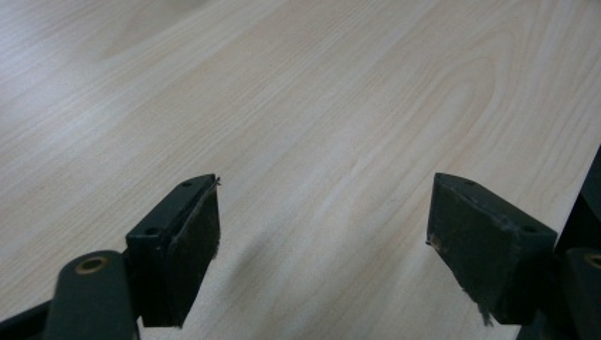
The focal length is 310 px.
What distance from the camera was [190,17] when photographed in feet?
0.67

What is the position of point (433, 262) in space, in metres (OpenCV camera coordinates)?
(0.051, 0.036, 0.118)

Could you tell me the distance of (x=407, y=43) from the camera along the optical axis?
0.18 meters

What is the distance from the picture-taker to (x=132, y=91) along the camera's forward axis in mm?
171

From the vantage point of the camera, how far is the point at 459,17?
0.20 metres

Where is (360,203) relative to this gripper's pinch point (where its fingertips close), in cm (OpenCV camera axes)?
(1.6, 0.7, 1.9)

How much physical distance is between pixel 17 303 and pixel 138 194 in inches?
2.20

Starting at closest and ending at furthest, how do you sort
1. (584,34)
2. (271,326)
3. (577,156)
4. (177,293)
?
(177,293) < (271,326) < (577,156) < (584,34)

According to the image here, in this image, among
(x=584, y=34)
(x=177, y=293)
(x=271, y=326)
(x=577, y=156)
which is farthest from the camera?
(x=584, y=34)

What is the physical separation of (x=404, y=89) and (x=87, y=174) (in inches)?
6.46

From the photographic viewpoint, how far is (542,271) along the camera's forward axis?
0.207 feet

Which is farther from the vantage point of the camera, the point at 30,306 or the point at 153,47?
the point at 153,47

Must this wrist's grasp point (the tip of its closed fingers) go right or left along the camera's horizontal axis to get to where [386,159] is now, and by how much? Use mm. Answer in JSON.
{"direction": "right", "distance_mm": 30}

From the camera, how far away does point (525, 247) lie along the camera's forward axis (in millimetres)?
62

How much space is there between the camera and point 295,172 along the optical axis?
5.55 inches

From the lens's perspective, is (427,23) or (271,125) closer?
(271,125)

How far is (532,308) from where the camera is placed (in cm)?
6.5

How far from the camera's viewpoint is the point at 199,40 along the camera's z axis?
193 millimetres

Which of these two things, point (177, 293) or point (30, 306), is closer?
point (177, 293)

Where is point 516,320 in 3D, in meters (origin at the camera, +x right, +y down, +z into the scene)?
(0.047, 0.033, 0.067)

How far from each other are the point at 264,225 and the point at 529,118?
14.1cm

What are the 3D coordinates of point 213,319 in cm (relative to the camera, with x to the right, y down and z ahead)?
(-3.2, 5.4, 11.1)

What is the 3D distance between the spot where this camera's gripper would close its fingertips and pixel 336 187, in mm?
24

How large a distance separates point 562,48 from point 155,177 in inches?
9.21

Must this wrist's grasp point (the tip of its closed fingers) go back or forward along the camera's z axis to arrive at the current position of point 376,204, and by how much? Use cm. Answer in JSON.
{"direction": "forward", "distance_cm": 1.8}

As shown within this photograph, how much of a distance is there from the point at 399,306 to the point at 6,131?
0.682 feet

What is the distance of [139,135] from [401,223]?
13.3 centimetres
